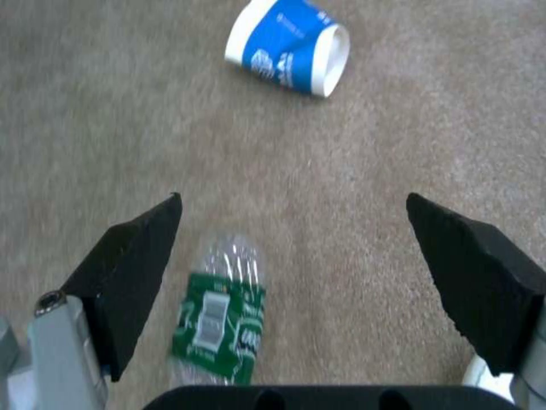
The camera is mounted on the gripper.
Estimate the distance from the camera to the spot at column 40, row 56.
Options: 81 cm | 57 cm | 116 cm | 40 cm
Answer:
40 cm
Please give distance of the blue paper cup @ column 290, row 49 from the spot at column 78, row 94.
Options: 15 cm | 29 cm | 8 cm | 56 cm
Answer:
29 cm
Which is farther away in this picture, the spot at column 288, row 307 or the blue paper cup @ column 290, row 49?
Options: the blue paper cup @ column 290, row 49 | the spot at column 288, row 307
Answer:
the blue paper cup @ column 290, row 49
